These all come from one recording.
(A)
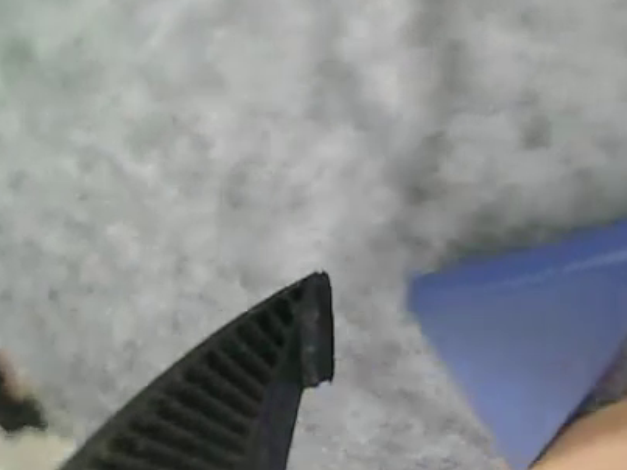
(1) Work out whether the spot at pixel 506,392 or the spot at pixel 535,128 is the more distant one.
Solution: spot at pixel 506,392
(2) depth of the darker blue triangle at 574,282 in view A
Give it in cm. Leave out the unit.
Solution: 11.2
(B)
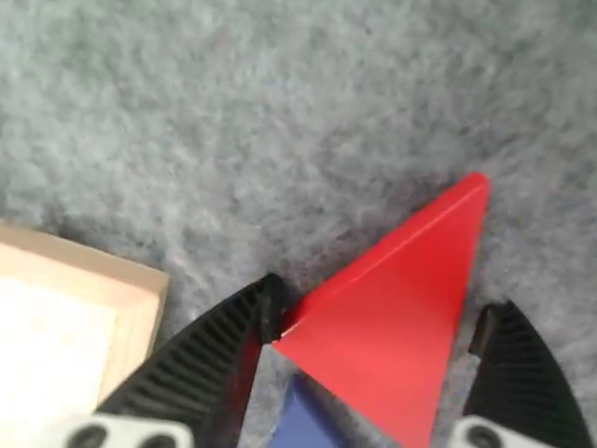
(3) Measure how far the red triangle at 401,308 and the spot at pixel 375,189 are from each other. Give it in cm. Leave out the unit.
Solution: 3.3
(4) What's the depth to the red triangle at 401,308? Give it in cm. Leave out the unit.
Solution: 11.4
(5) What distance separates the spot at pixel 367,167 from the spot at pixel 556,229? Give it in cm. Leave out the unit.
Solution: 5.4
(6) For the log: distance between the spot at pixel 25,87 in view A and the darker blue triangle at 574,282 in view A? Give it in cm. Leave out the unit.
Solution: 10.7
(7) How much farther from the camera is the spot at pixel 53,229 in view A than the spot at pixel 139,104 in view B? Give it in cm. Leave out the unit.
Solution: 6.0
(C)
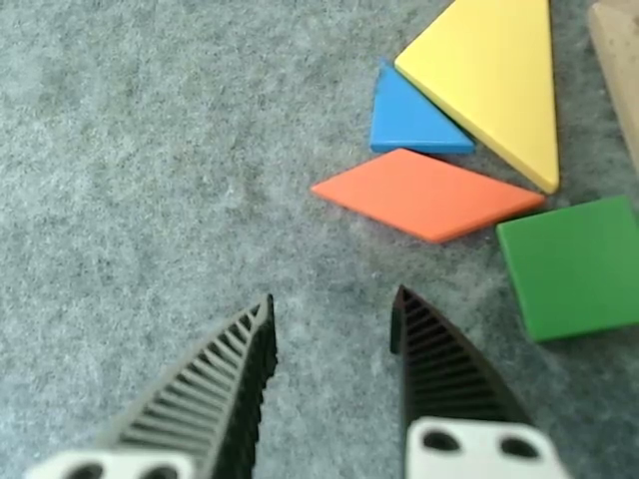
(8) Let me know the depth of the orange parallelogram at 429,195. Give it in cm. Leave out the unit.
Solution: 13.5
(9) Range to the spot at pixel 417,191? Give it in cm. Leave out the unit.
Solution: 13.6
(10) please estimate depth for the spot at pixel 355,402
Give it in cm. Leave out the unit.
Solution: 14.4
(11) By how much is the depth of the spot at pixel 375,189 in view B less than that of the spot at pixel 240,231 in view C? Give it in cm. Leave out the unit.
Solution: 5.5
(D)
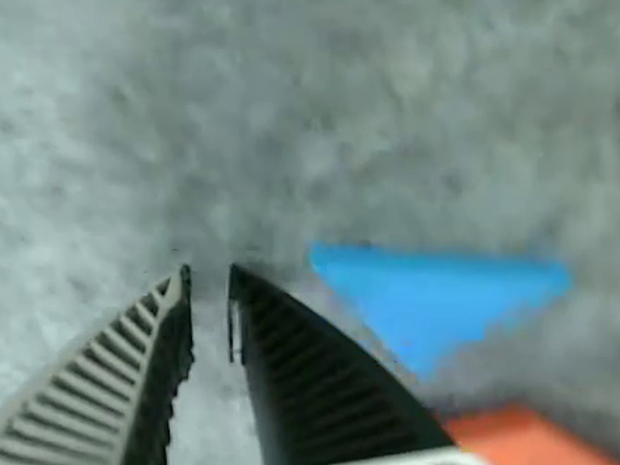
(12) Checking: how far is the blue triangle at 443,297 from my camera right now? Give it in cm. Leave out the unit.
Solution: 12.9
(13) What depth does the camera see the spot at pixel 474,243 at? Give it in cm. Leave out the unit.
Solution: 12.8
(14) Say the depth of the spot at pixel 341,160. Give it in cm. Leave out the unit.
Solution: 11.3
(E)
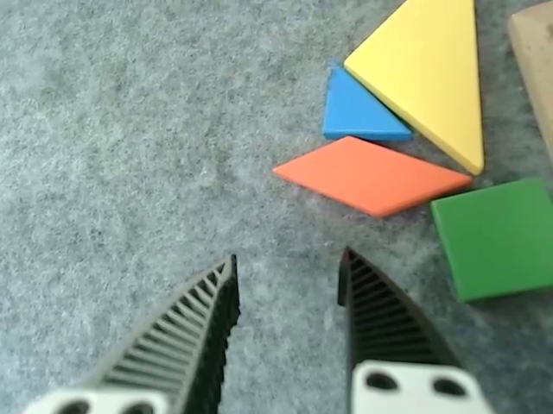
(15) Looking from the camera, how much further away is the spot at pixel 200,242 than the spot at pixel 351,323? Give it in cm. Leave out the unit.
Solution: 7.5
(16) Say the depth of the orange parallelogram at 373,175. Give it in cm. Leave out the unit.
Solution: 13.7
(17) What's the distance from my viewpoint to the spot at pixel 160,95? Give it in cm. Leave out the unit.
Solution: 19.0
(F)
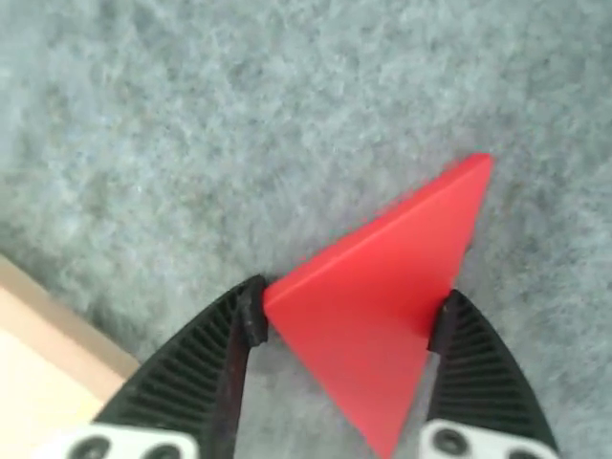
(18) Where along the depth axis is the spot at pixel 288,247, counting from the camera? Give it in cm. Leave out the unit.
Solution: 12.9
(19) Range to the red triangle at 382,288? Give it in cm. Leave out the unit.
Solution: 11.8
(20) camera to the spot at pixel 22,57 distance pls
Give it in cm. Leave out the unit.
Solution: 10.9
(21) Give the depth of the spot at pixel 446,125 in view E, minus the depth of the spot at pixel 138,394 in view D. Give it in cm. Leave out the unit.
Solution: 4.2
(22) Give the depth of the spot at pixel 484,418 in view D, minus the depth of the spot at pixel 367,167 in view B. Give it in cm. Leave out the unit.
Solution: 3.8
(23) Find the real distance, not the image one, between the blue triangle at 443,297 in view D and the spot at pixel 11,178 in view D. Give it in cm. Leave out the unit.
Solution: 8.5
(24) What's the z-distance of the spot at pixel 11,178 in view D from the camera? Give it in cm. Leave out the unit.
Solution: 11.3
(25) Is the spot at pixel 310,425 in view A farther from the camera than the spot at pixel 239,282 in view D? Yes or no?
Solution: Yes
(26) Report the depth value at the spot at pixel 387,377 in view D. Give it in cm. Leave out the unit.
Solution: 9.9
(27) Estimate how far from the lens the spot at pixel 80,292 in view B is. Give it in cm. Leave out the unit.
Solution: 11.5
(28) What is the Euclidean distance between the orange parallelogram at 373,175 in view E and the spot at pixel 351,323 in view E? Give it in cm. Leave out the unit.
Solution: 6.1
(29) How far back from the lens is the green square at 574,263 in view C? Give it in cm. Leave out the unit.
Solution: 11.6
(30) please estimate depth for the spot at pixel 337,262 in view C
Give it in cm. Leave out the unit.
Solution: 15.3
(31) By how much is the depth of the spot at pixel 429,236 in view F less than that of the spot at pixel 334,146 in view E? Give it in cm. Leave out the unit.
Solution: 2.9
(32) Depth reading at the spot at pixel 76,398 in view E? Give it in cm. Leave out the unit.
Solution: 7.0
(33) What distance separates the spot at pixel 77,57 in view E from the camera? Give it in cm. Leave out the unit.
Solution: 21.1
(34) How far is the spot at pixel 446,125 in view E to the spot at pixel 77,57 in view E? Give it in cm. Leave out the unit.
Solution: 18.8
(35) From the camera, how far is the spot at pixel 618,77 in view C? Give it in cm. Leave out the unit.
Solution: 12.1
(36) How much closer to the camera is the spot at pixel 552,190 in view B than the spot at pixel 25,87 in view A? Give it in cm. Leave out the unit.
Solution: 2.9
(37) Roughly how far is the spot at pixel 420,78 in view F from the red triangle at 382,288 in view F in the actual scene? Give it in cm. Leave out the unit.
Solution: 5.6
